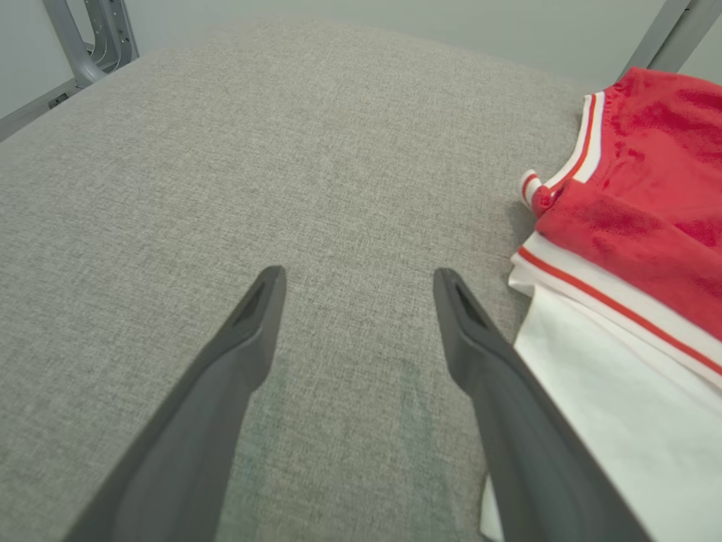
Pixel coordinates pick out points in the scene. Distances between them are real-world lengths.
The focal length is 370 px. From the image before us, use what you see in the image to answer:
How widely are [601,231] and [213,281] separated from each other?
0.538ft

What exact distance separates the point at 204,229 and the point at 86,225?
0.054 metres

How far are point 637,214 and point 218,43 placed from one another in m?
0.324

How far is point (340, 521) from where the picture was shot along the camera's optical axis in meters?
0.113

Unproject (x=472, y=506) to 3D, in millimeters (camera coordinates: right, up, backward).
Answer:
(36, -76, -120)

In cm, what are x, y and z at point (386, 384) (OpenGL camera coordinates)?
(0.9, -4.1, -13.7)

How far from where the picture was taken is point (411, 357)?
0.470 ft

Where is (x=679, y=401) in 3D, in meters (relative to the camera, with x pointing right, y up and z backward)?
(0.124, -0.051, -0.144)

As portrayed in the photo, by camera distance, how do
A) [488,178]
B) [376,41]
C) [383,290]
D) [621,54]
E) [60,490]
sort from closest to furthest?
[60,490], [383,290], [488,178], [376,41], [621,54]

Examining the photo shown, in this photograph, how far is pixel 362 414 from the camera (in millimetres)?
130

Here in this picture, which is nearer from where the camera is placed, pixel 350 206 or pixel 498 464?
pixel 498 464

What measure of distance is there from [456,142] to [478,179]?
3.5 centimetres

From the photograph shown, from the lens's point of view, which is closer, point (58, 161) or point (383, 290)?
point (383, 290)

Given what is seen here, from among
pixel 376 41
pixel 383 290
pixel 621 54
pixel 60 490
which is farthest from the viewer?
pixel 621 54

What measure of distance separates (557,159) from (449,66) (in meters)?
0.137

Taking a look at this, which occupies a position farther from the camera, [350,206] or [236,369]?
[350,206]

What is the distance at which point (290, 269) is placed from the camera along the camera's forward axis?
0.159 meters

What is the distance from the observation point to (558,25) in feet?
1.857

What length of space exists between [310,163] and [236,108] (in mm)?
75

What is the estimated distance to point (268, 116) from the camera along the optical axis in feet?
0.737

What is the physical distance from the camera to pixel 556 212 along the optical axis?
0.151 metres

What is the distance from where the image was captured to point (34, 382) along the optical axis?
0.396ft

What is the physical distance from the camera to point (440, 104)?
0.256 metres
